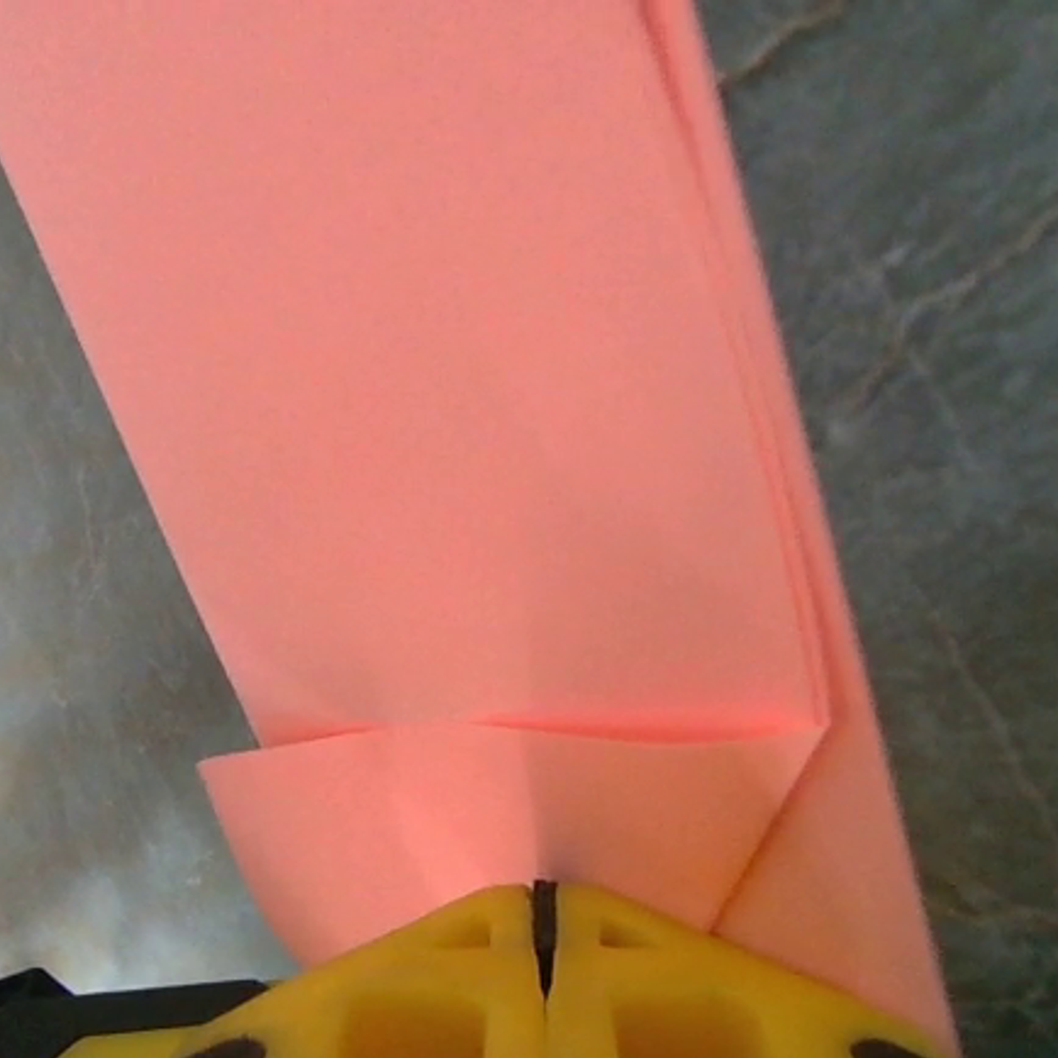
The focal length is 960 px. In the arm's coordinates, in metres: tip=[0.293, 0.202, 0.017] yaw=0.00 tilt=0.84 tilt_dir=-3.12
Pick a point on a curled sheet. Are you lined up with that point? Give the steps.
Curled sheet: at (408, 274)
Spot straight below the gripper: (573, 925)
Error right in the image ≈ -0.019 m
Error up in the image ≈ 0.060 m
Image right, in the arm's axes = (cos(yaw), sin(yaw)) = (cos(0.00), sin(0.00)) = (1.000, 0.000)
Image up, in the arm's axes = (-sin(yaw), cos(yaw)) = (0.000, 1.000)
Move = error right × image right + error up × image up = -0.019 × (1.000, 0.000) + 0.060 × (0.000, 1.000) = (-0.019, 0.060) m
Goal = tip + move = (0.293, 0.202) + (-0.019, 0.060) = (0.274, 0.262) m
Length of the move = √((-0.019)² + 0.060²) = 0.063 m
Lined up (within 0.02 m)? 0.063 ≥ 0.02, so no
